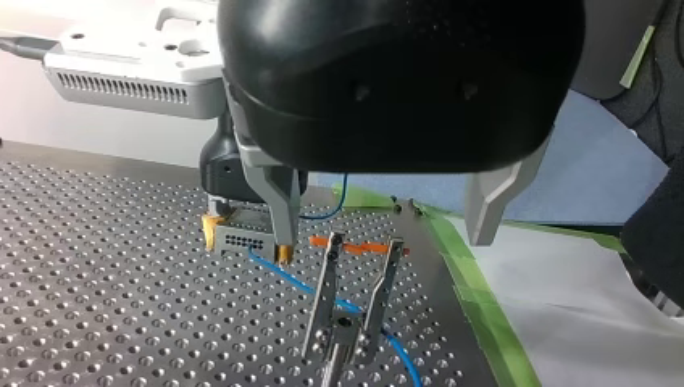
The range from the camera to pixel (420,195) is 739mm.
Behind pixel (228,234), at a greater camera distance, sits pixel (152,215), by 164mm.
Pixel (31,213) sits 467mm from the camera.
